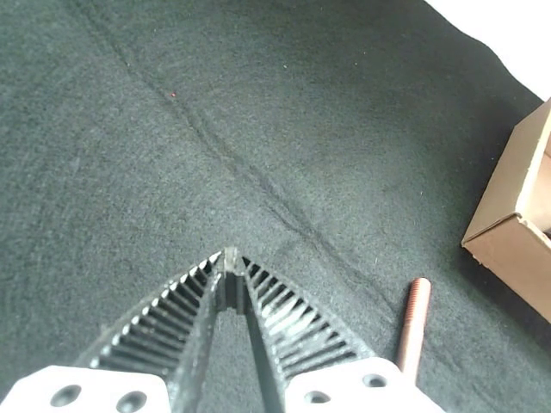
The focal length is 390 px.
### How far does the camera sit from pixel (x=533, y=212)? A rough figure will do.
10 inches.

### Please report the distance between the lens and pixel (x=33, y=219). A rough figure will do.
6 inches.

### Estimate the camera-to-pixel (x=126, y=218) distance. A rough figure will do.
6 inches.

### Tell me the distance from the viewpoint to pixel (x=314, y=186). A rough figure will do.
8 inches.

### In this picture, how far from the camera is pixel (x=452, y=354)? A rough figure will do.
7 inches.

